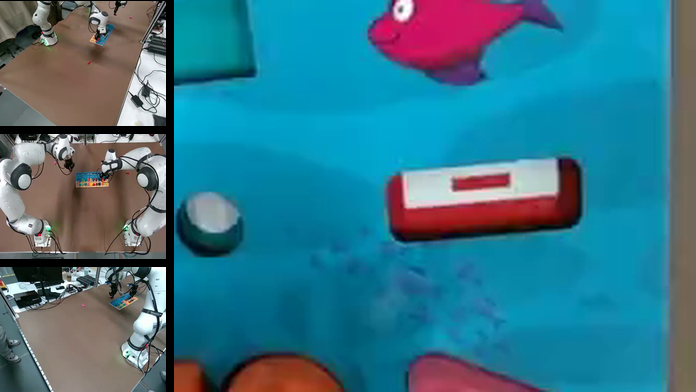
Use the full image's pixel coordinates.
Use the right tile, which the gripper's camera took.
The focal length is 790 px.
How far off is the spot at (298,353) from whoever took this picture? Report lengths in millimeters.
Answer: approximately 150 millimeters
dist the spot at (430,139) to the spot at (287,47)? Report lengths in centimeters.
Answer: approximately 3.0 centimeters
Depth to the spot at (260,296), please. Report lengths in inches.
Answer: approximately 5.8 inches
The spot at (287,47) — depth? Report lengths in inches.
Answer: approximately 5.2 inches
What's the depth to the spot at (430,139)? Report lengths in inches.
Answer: approximately 5.5 inches
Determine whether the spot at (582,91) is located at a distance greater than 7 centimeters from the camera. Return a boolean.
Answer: true
